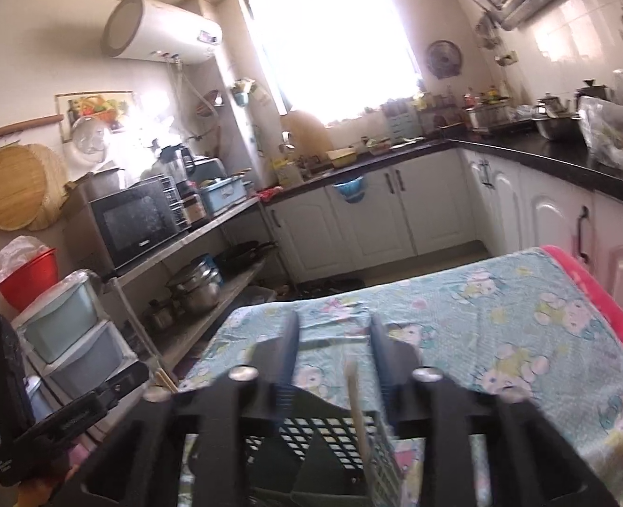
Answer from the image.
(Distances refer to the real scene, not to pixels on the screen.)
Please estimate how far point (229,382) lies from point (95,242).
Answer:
106.4 cm
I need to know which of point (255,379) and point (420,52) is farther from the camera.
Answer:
point (420,52)
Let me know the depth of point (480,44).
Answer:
139.9 cm
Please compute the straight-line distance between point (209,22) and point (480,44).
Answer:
199.5 cm
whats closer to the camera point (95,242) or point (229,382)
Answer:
point (229,382)
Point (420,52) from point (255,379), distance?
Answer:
234.1 cm
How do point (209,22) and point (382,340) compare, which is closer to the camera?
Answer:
point (382,340)
